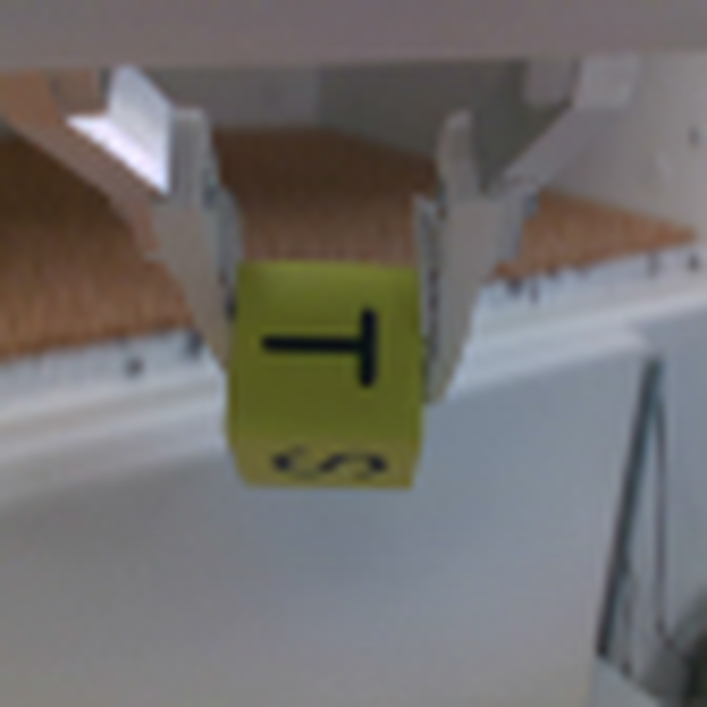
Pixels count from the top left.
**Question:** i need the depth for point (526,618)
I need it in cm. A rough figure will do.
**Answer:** 32cm.

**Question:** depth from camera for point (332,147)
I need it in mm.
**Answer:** 501mm.

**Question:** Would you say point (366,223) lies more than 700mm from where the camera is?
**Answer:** No.

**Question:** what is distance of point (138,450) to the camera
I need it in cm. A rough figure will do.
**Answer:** 21cm.

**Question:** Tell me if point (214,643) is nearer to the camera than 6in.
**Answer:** No.

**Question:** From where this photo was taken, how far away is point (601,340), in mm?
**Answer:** 298mm.

